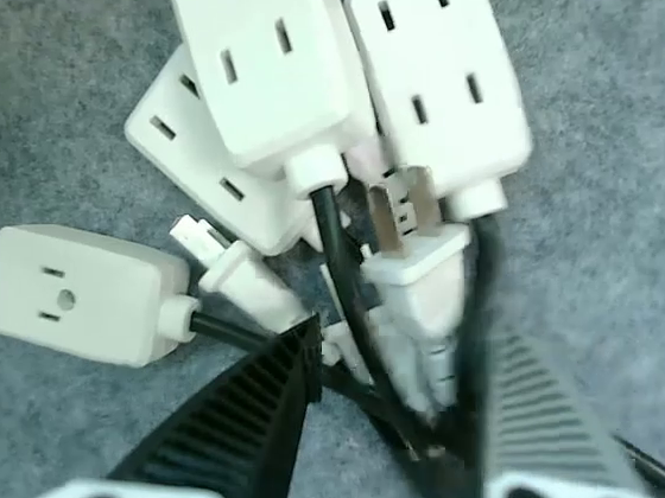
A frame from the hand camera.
> Give me the range from the camera to the surface at (439, 100). (Unit: cm) Answer in a sentence.
The distance from the camera to the surface at (439, 100) comes out to 10 centimeters.
> Which has more distance from the camera: the surface at (650, 298) or the surface at (254, 466)? Answer in a sentence.
Depth comparison of the surface at (254, 466) and the surface at (650, 298): the farther is the surface at (650, 298).
> Calculate the distance from the surface at (254, 466) to the surface at (138, 187). (Unit: cm) Answer in a sentence.
The actual distance between the surface at (254, 466) and the surface at (138, 187) is close to 9 centimeters.
